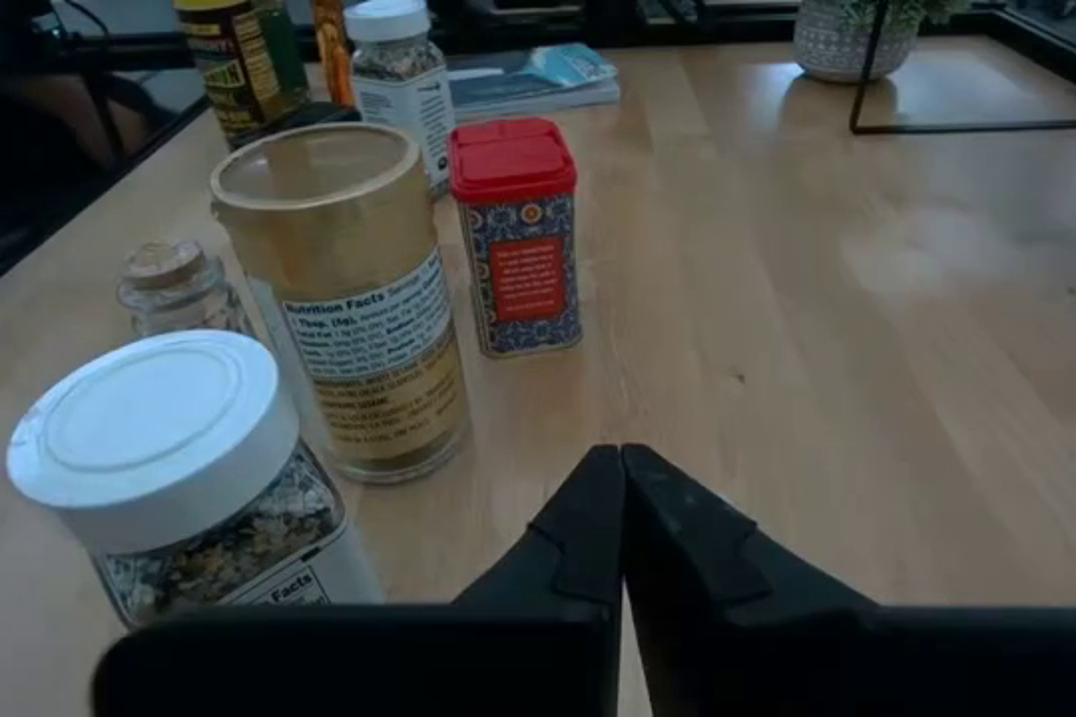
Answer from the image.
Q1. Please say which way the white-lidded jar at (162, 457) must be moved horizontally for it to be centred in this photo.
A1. Right.

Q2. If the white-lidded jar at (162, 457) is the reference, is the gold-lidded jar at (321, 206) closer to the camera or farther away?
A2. Farther.

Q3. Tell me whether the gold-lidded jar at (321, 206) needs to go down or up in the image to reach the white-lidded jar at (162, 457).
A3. Down.

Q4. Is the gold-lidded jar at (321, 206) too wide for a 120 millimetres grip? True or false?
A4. False.

